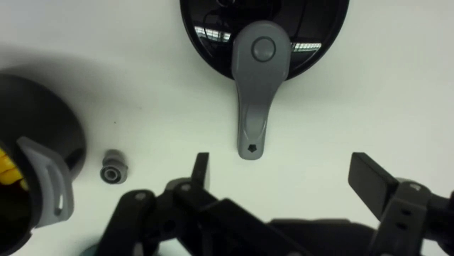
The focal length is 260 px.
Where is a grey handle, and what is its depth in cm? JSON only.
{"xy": [48, 163], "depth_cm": 15.5}
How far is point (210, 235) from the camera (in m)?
0.095
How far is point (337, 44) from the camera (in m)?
0.210
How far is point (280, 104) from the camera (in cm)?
22.7
